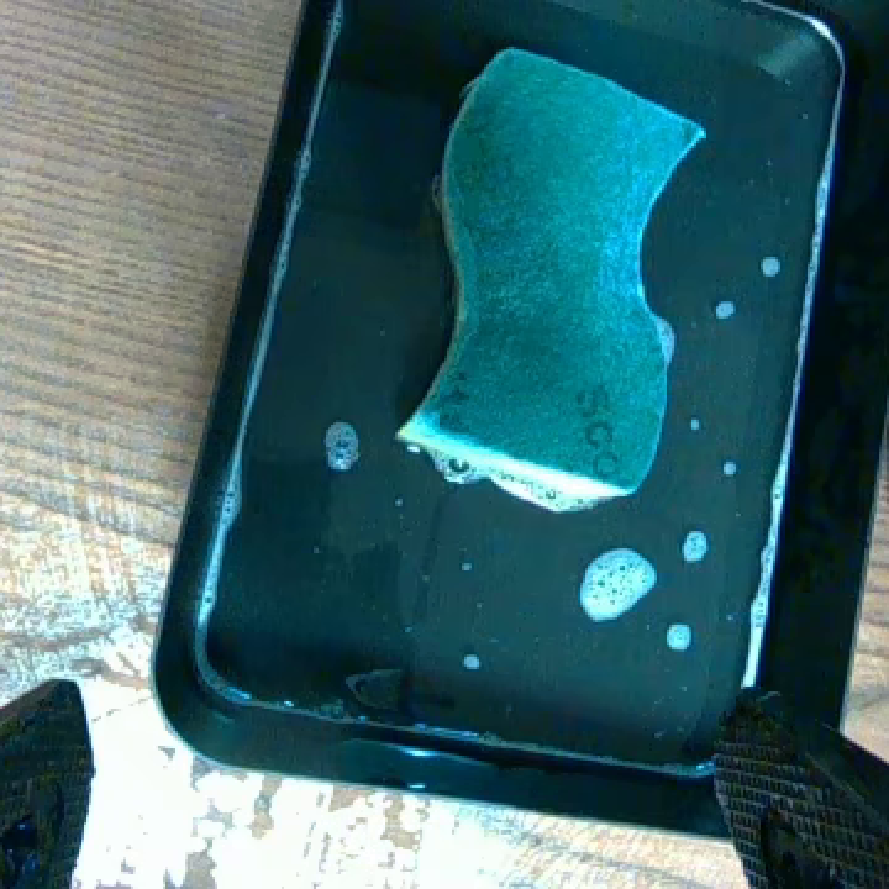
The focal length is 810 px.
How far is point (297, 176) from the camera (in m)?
0.241
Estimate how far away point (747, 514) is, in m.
0.256
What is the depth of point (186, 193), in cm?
24.0
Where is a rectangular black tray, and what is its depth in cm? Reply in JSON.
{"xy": [255, 497], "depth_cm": 23.3}
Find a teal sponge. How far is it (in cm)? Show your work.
Pixel: (556, 285)
Edge pixels: (520, 496), (588, 72)
Span in pixels = √((588 - 520)² + (496 - 72)²) = 429 px
Actual span ≈ 12.4 cm
Distance = focal length · actual span / span in pixels = 810 · 12.4 / 429 = 23.4 cm
